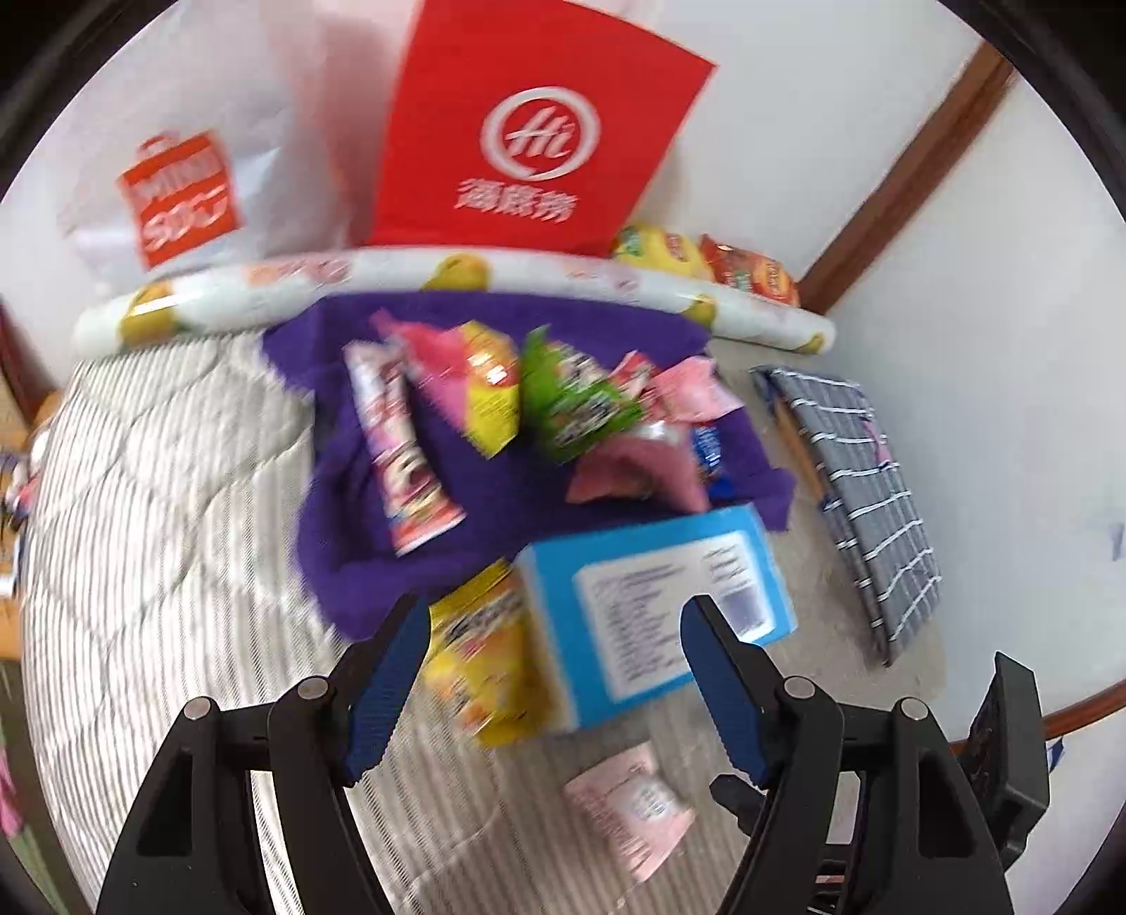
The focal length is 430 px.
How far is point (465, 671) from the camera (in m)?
0.172
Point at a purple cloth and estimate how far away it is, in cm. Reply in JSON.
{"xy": [510, 497], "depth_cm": 26.4}
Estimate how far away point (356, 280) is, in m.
0.255
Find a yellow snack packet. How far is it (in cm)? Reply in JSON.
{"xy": [478, 665], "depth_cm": 17.4}
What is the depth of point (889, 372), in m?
0.538
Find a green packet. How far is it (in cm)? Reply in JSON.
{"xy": [568, 398], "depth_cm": 22.7}
